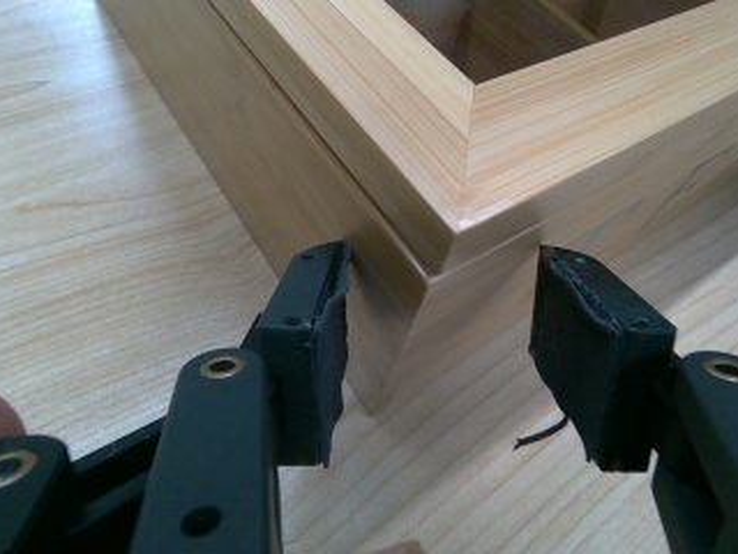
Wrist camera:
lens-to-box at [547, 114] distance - 0.085 metres
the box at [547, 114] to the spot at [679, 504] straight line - 0.062 metres
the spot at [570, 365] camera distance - 0.076 metres
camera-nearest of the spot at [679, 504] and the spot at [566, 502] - the spot at [679, 504]
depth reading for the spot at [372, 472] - 0.136 metres
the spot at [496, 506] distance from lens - 0.134 metres
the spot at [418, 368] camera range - 0.122 metres
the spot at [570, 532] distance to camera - 0.133 metres
